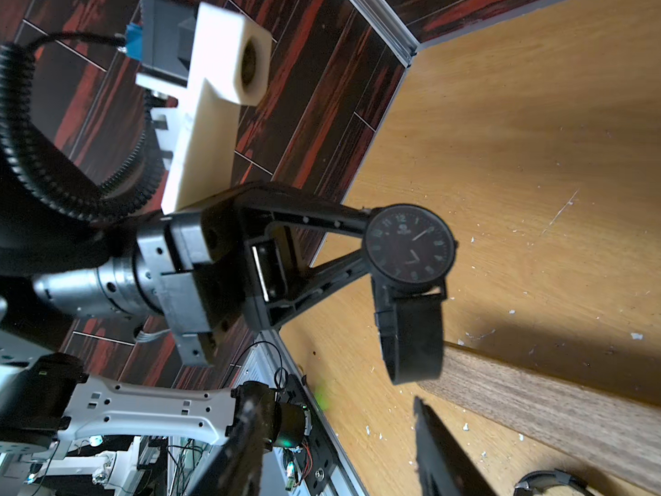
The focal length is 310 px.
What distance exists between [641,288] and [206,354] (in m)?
0.356

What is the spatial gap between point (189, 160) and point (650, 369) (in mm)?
364

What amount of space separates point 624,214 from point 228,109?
1.220 ft

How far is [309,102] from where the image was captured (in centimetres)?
71.2

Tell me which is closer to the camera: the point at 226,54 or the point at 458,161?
the point at 226,54

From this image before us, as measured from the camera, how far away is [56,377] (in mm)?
348

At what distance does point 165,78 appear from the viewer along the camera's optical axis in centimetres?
13.0

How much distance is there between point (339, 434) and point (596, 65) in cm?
58.1

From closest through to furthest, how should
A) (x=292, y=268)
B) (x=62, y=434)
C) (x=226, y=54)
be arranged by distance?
(x=226, y=54) < (x=292, y=268) < (x=62, y=434)

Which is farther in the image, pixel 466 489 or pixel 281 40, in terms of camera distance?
pixel 281 40

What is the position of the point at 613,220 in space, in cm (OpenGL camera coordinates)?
(28.2, 2.5, -30.4)

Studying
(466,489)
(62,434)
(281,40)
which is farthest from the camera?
(281,40)

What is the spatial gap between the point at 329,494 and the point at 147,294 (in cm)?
44.0

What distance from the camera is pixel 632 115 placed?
1.070 feet

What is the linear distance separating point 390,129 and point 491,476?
23.59 inches

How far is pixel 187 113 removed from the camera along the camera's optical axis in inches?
5.01

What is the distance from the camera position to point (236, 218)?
0.131 metres

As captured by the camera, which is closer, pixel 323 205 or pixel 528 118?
pixel 323 205

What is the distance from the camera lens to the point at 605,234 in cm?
30.5

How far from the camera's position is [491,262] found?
0.388m

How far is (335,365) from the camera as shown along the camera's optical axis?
1.787ft

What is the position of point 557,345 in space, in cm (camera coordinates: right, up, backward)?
(22.5, -9.1, -30.4)

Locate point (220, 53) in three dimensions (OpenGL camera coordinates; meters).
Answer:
(-0.043, 0.072, -0.122)
